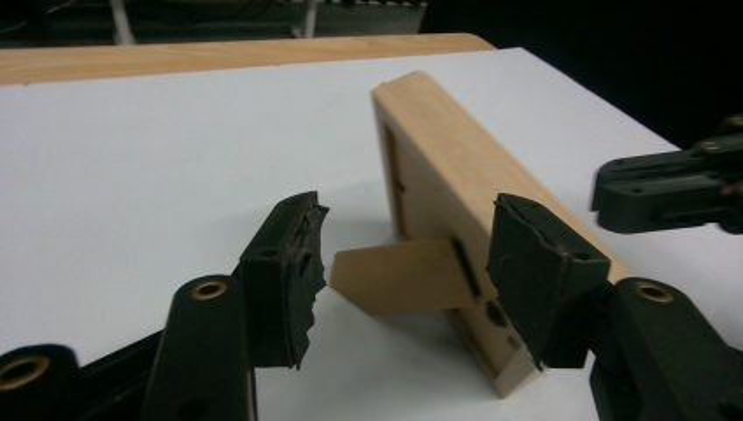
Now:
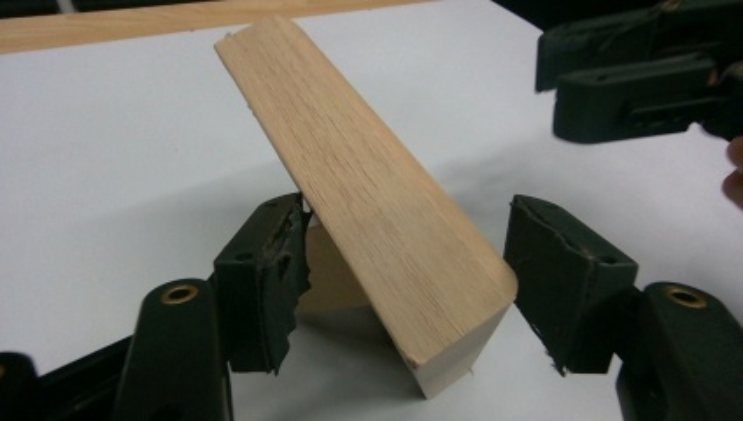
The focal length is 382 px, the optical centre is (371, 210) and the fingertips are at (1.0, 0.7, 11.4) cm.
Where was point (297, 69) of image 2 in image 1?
[445, 115]
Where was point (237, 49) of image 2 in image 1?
[392, 96]
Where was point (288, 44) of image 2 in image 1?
[434, 95]
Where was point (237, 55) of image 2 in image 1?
[392, 100]
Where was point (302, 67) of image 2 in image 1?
[449, 114]
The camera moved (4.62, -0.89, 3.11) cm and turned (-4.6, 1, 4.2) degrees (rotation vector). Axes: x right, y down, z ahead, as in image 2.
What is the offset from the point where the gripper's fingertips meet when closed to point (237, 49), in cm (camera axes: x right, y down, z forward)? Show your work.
Same point in image 1: (392, 96)
Lens distortion: small
With the camera's turn undone = (392, 96) rotated by (4.6, -1, -4.2) degrees = (376, 61)
Parallax in x = 376 - 237 = 139 px
Pixels from centre = 376 - 371 = 5 px
Depth = (focal length * move right - pixels from centre * move ahead) / parallax = (382 * 4.62 - 5 * 3.11) / 139 = (1764.84 - 15.55) / 139 = 1749.29 / 139 = 12.6 cm
Right of the camera = (x - centre x) * depth / focal length = (237 - 371) * 12.6 / 382 = -4.4 cm
Down from the camera = (y - centre y) * depth / focal length = (49 - 210) * 12.6 / 382 = -5.3 cm
From the fingertips = (right, down, depth) - fingertips = (-4.4, -5.3, 12.6) - (1.0, 0.7, 11.4) = (-5.4, -6.0, 1.2) cm
Would closing now pinch that exact spot? no
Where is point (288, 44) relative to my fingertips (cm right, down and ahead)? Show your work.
Same point in image 1: (434, 95)
Lens distortion: small
With the camera's turn undone = (434, 95) rotated by (4.6, -1, -4.2) degrees = (419, 57)
Parallax in x = 419 - 288 = 131 px
Pixels from centre = 419 - 371 = 48 px
Depth = (focal length * move right - pixels from centre * move ahead) / parallax = (382 * 4.62 - 48 * 3.11) / 131 = (1764.84 - 149.28) / 131 = 1615.56 / 131 = 12.3 cm
Right of the camera = (x - centre x) * depth / focal length = (288 - 371) * 12.3 / 382 = -2.7 cm
Down from the camera = (y - centre y) * depth / focal length = (44 - 210) * 12.3 / 382 = -5.3 cm
From the fingertips = (right, down, depth) - fingertips = (-2.7, -5.3, 12.3) - (1.0, 0.7, 11.4) = (-3.7, -6.0, 0.9) cm
Would closing now pinch that exact spot? no
